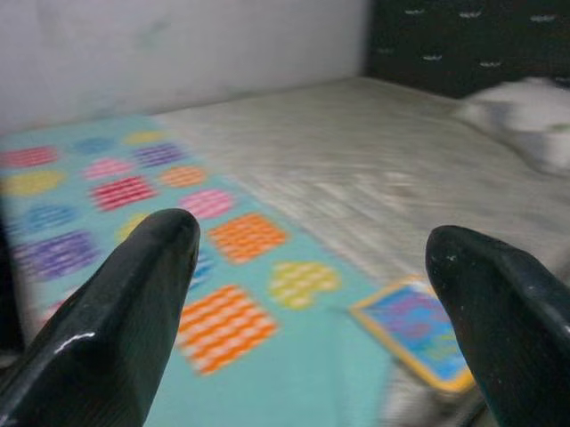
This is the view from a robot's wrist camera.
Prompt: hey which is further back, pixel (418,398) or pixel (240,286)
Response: pixel (240,286)

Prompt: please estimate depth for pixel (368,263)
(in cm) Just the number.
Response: 69.4

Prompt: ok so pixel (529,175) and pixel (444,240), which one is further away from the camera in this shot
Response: pixel (529,175)

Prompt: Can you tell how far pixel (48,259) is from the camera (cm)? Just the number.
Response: 68.6

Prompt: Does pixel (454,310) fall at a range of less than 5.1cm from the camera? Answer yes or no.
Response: no

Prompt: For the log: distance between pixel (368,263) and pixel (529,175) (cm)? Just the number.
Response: 63.7

